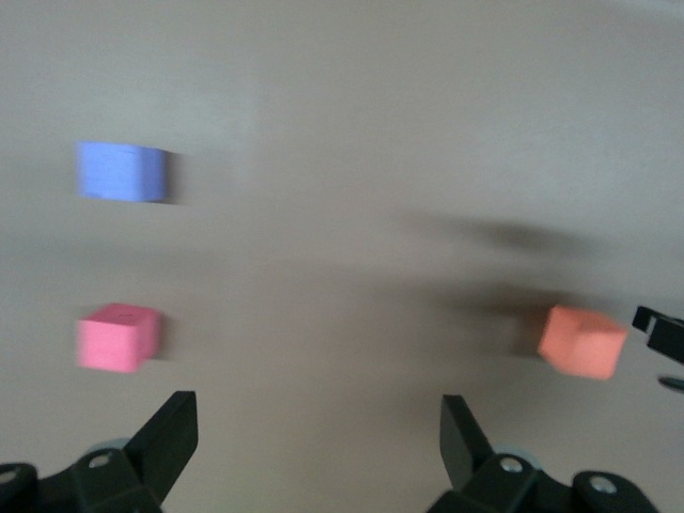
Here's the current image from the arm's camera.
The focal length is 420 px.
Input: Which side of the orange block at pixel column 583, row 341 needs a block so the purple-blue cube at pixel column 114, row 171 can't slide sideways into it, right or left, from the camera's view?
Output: Left
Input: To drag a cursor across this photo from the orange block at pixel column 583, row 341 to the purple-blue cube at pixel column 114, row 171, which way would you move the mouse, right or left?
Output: Left
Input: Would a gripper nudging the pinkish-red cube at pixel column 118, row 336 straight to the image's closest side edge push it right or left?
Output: Left
